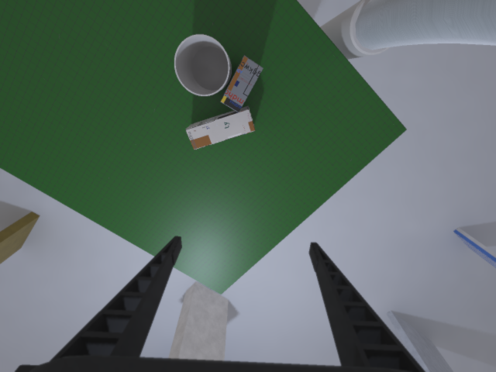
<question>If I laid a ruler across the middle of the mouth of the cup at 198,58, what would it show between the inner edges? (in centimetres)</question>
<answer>7.4</answer>
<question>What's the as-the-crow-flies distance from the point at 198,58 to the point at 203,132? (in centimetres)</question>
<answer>13.0</answer>
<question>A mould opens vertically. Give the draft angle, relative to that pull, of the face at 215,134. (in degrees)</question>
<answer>90</answer>
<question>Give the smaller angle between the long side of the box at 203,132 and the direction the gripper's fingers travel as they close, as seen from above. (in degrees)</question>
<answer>19</answer>
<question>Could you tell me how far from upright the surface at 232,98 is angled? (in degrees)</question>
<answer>90</answer>
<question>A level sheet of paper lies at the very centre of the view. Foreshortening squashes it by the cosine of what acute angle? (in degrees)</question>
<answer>25</answer>
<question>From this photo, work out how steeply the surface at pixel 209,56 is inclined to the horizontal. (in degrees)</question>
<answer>0</answer>
